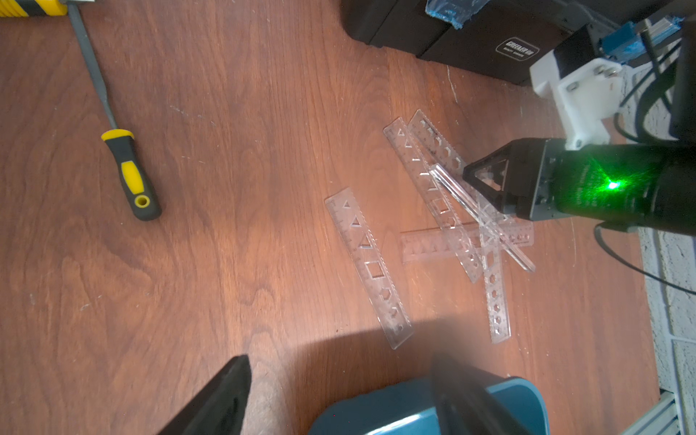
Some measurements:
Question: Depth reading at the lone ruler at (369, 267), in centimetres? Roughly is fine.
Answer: It's 25 centimeters away.

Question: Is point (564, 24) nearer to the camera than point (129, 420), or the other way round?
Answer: Should be point (129, 420).

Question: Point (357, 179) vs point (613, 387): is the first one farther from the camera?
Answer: no

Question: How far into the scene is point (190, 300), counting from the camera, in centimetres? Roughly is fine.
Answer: Point (190, 300) sits about 19 centimeters away.

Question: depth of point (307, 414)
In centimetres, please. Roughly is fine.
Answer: That's 22 centimeters.

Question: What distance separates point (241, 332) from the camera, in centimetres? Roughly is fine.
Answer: Estimated at 20 centimeters.

